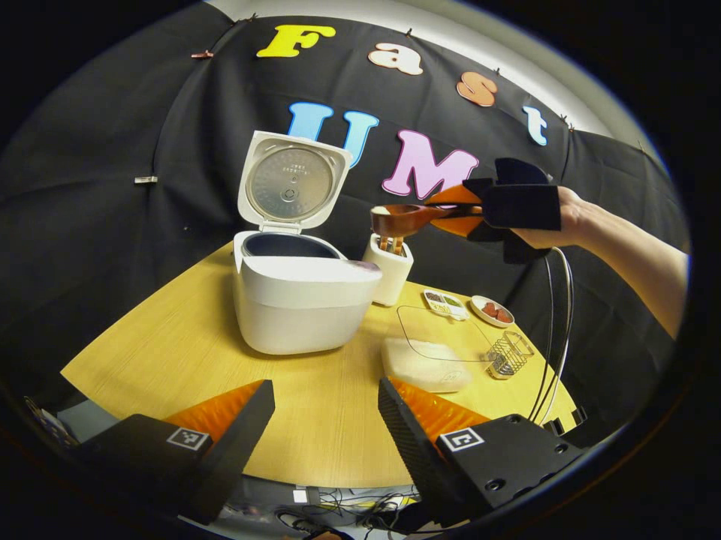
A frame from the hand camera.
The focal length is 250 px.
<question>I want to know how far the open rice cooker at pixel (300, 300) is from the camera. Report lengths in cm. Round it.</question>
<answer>31</answer>
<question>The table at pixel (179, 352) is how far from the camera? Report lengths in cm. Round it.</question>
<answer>28</answer>
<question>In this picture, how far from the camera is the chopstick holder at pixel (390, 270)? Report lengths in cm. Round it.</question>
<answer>61</answer>
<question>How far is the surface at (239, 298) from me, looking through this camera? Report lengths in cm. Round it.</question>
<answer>32</answer>
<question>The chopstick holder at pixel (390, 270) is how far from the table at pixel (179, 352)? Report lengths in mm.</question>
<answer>508</answer>
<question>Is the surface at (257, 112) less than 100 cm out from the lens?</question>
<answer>Yes.</answer>
